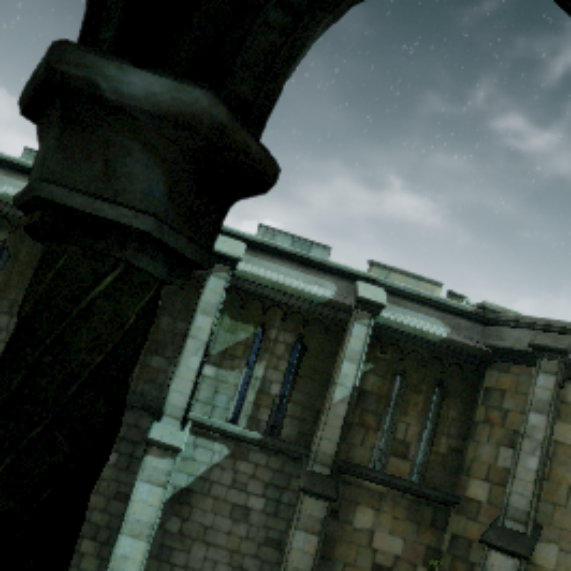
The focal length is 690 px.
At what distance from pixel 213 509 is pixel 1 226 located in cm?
830

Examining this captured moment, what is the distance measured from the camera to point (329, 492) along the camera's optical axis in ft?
51.4

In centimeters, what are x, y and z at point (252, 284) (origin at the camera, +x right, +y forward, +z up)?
(-84, 1657, 4)

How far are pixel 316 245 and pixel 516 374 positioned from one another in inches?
275

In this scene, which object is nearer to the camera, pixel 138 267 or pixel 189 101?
pixel 189 101

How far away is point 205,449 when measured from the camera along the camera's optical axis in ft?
52.6

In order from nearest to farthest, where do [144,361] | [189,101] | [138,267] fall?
[189,101], [138,267], [144,361]

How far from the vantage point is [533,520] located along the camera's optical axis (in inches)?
595

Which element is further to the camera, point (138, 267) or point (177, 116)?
point (138, 267)

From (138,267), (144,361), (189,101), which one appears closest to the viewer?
(189,101)

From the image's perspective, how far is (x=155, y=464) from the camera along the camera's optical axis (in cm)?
1522

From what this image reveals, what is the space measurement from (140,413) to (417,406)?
6664 millimetres

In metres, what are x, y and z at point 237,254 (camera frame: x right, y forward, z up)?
(-1.18, 16.10, 0.75)

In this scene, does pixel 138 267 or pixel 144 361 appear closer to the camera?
pixel 138 267

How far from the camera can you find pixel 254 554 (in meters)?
15.7

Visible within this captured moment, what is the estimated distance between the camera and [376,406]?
55.5ft

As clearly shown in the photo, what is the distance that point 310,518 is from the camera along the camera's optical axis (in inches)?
614

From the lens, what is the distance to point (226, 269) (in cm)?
1631

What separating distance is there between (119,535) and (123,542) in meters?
0.16

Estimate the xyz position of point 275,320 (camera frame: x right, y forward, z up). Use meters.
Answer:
(-0.28, 16.77, -0.85)

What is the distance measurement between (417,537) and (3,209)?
40.9 feet

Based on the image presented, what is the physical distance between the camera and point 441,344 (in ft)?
56.1

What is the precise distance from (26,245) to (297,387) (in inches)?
287
